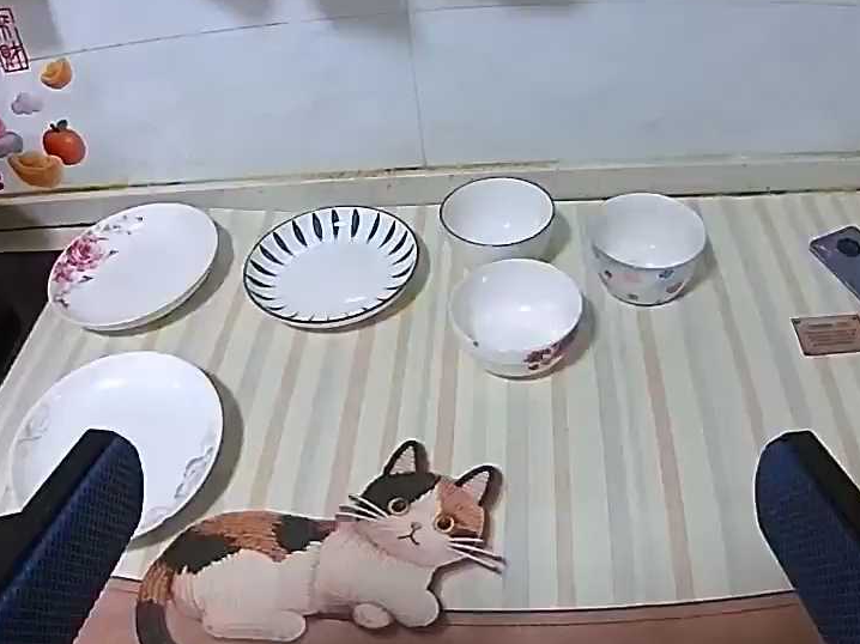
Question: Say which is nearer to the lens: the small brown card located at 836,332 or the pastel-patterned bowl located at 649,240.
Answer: small brown card

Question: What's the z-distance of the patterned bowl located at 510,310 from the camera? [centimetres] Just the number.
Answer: 67.5

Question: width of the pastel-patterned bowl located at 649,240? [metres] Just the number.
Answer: 0.112

